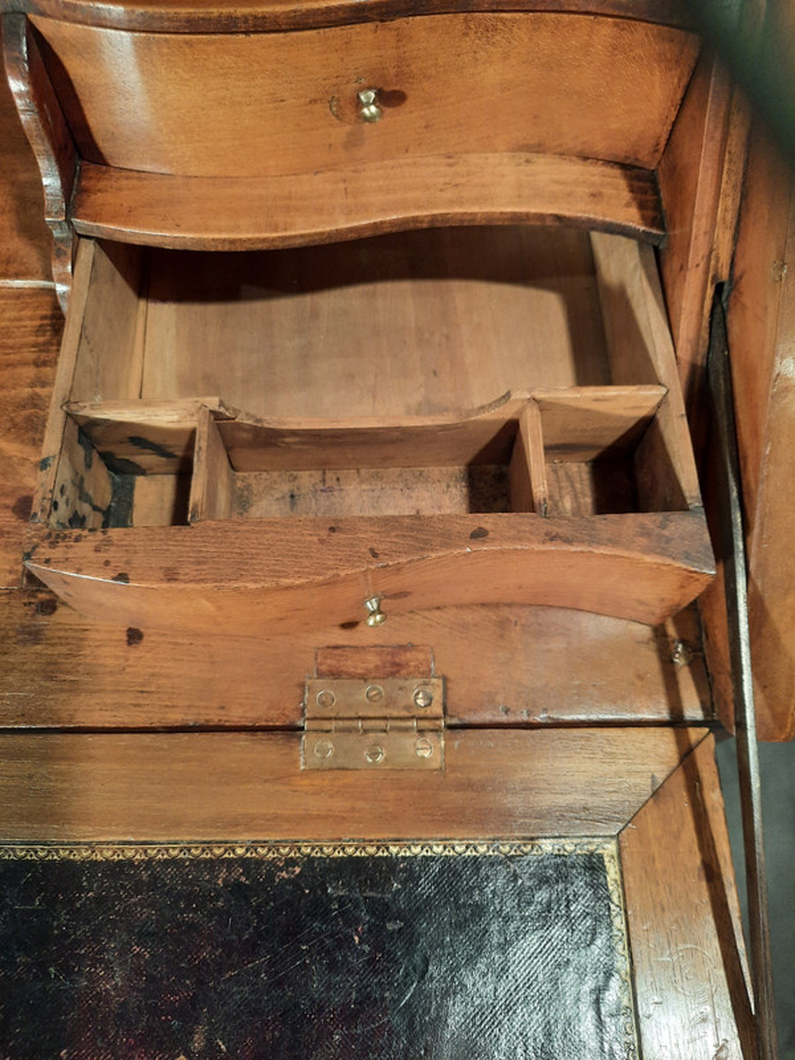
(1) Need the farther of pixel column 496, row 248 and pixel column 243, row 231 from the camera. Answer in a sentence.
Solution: In this photo, of pixel column 496, row 248 and pixel column 243, row 231, the more distant one is pixel column 496, row 248.
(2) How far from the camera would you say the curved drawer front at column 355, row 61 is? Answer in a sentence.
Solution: The distance from the camera to the curved drawer front at column 355, row 61 is 0.412 metres.
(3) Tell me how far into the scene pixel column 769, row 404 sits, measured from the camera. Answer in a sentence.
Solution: The range from the camera to pixel column 769, row 404 is 0.413 metres.
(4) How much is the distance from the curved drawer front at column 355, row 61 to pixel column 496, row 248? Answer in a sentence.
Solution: The 3D distance between the curved drawer front at column 355, row 61 and pixel column 496, row 248 comes to 0.153 metres.
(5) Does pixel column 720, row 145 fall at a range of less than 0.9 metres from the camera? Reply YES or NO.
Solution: YES
